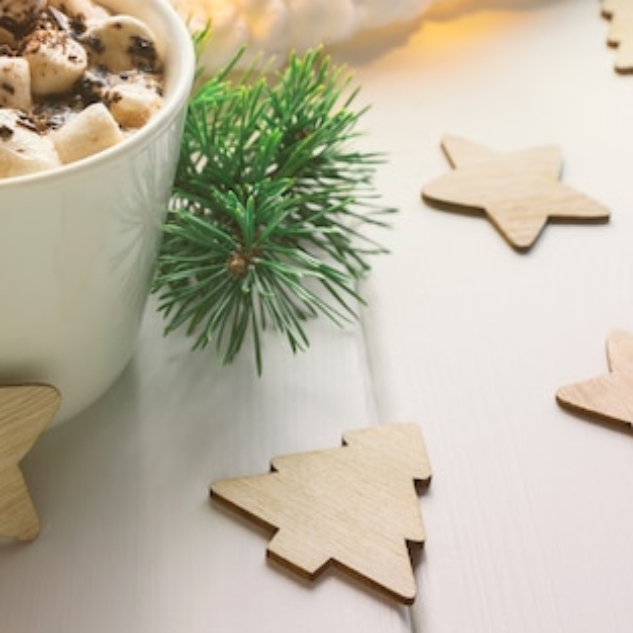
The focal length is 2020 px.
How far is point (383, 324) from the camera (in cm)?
48.0
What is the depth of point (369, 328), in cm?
47.9
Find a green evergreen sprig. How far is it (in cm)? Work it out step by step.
Position in the image: (267, 207)
Endpoints: (231, 360), (304, 53)
Apparent span = √((304 − 231)² + (360 − 53)²) = 316 px
Physical span ≈ 7.6 cm
Depth = focal length × physical span / apparent span = 2020 × 7.6 / 316 = 48.6 cm
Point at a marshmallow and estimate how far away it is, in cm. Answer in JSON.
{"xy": [1, 146], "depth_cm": 39.8}
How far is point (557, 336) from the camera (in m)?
0.475
